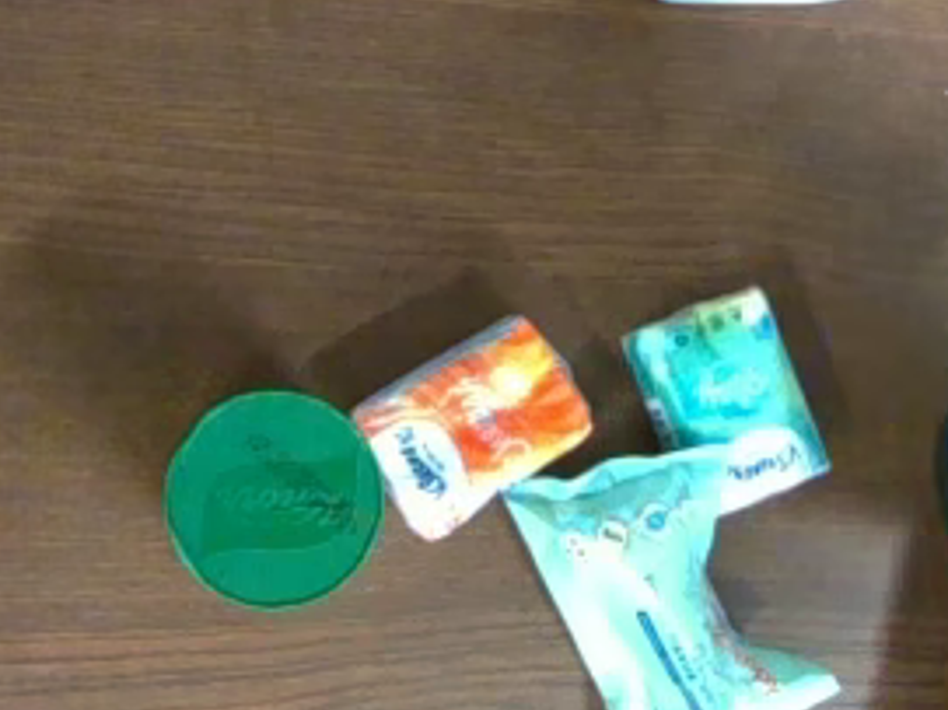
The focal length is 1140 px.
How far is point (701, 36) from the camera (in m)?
0.454
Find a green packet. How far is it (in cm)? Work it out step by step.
Pixel: (708, 358)
Opposite edges: (688, 308), (765, 495)
Apparent size = sqrt((765 - 688)^2 + (495 - 308)^2) = 202 px
Real size ≈ 7.5 cm
Depth = focal length * real size / apparent size = 1140 * 7.5 / 202 = 42.3 cm
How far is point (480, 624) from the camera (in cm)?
43.2
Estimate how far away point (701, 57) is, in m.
0.453
